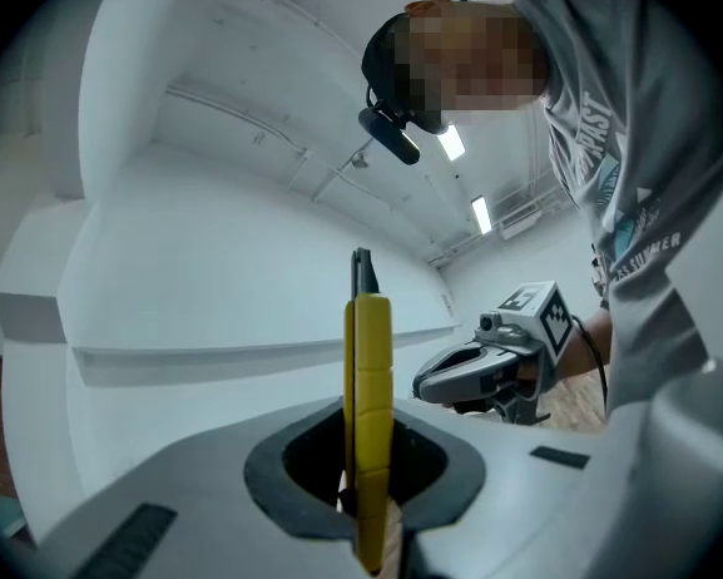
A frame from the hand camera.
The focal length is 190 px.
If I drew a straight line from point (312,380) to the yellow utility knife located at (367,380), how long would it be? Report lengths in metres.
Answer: ~1.274 m
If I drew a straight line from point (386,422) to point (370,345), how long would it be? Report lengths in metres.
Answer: ~0.035 m
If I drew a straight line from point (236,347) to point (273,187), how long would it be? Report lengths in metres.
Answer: ~1.410 m
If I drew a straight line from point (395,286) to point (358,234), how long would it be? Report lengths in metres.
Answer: ~0.756 m
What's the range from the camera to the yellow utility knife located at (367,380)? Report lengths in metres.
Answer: ~0.070 m
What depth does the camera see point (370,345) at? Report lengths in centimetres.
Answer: ~7.3 cm
